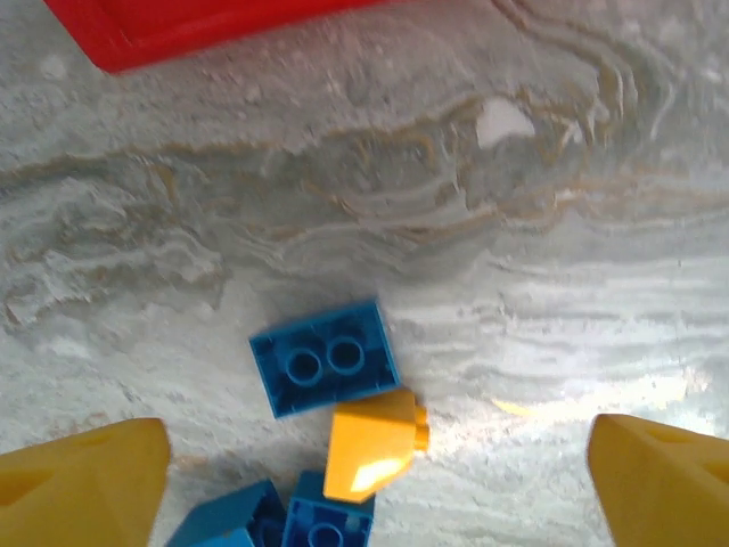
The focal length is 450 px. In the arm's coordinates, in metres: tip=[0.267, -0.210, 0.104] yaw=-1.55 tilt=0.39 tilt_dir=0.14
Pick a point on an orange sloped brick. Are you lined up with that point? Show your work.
Orange sloped brick: pixel (375, 445)
Where the gripper would land: (386, 359)
Error right in the image ~ -0.004 m
Error up in the image ~ -0.027 m
Image right, in the arm's axes = (cos(yaw), sin(yaw)) = (cos(-1.55), sin(-1.55)) = (0.021, -1.000)
Image up, in the arm's axes = (-sin(yaw), cos(yaw)) = (1.000, 0.021)
Move = error right * image right + error up * image up = -0.004 * (0.021, -1.000) + (-0.027) * (1.000, 0.021) = (-0.027, 0.003) m
New position = tip + move = (0.267, -0.210) + (-0.027, 0.003) = (0.240, -0.207) m
Distance to move = sqrt((-0.027)**2 + 0.003**2) = 0.027 m
Lined up (within 0.02 m)? 0.027 >= 0.02, so no
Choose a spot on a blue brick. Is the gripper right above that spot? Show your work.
Blue brick: pixel (325, 358)
Where the gripper would land: (386, 359)
Error right in the image ~ -0.023 m
Error up in the image ~ -0.002 m
Image right, in the arm's axes = (cos(yaw), sin(yaw)) = (cos(-1.55), sin(-1.55)) = (0.021, -1.000)
Image up, in the arm's axes = (-sin(yaw), cos(yaw)) = (1.000, 0.021)
Move = error right * image right + error up * image up = -0.023 * (0.021, -1.000) + (-0.002) * (1.000, 0.021) = (-0.002, 0.023) m
New position = tip + move = (0.267, -0.210) + (-0.002, 0.023) = (0.265, -0.187) m
Distance to move = sqrt((-0.002)**2 + 0.023**2) = 0.023 m
Lined up (within 0.02 m)? 0.023 >= 0.02, so no
